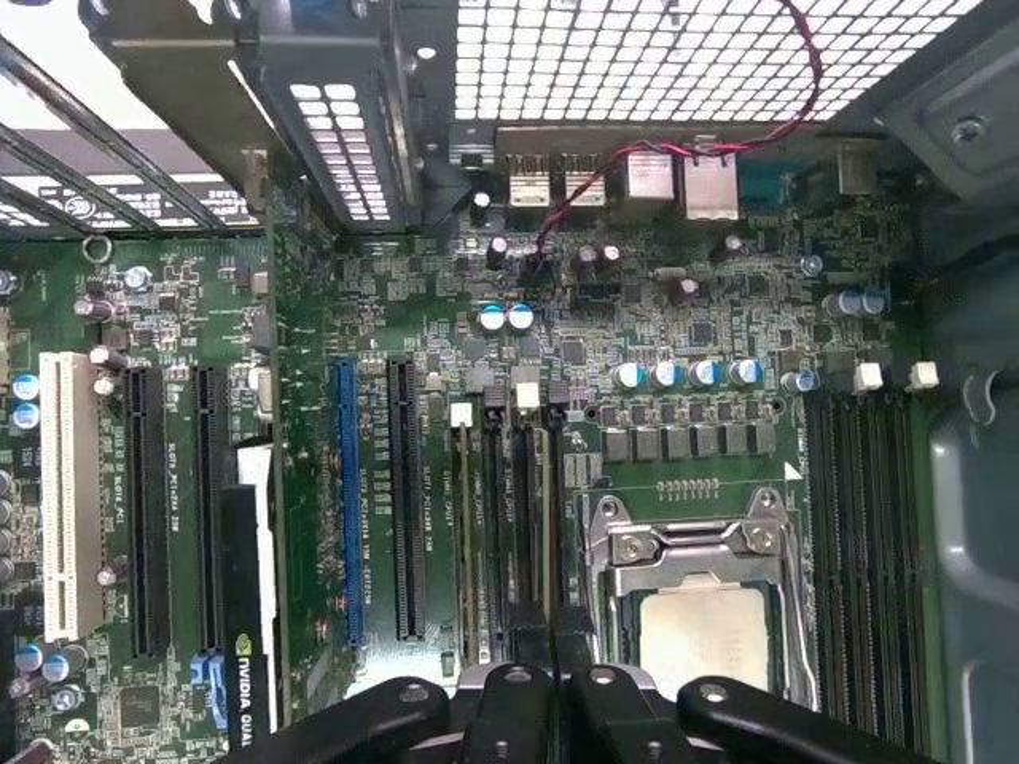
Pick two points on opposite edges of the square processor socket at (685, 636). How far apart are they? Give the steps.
Real span ≈ 4.3 cm
Edges: (641, 641), (766, 628)
Span in the image = √((766 − 641)² + (641 − 628)²) = 126 px
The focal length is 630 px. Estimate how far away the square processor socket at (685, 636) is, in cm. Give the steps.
Depth = focal length × real span / span in the image = 630 × 4.3 / 126 = 21.5 cm
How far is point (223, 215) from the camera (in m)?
0.19
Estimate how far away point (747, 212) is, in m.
0.22
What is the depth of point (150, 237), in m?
0.20
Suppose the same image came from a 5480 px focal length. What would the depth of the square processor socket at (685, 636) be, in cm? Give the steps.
Depth = focal length × real span / span in the image = 5480 × 4.3 / 126 = 187.0 cm
